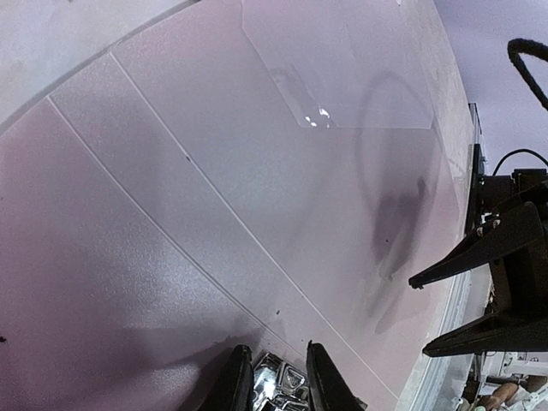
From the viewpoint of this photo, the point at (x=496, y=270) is one hundred forty-three millimetres away.
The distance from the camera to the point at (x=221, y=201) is ninety-three millimetres.
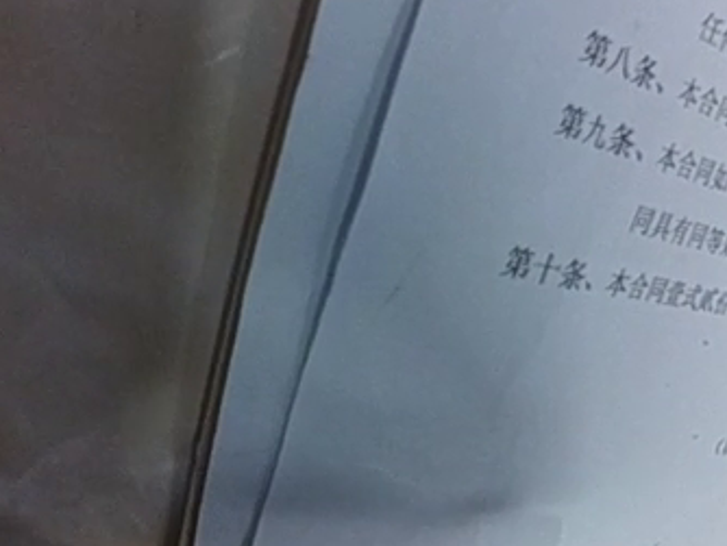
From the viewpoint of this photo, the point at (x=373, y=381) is eighty-nine millimetres away.
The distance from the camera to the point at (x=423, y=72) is seventy-seven millimetres.
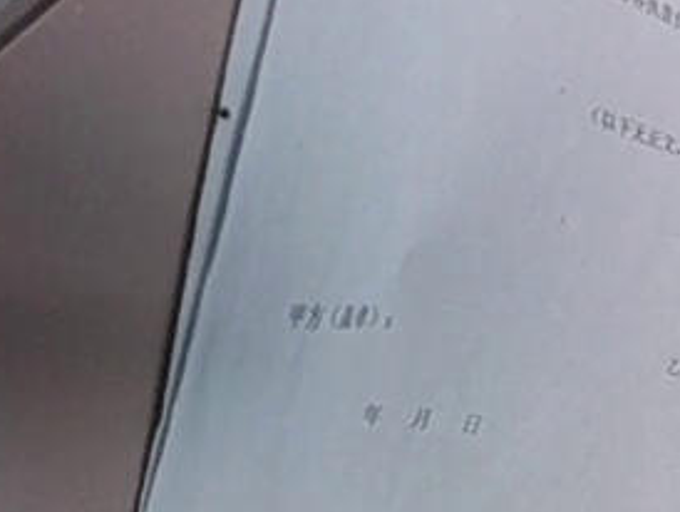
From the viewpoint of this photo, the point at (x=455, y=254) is one hundred thirty-three millimetres away.
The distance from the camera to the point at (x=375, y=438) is one hundred twenty-nine millimetres.
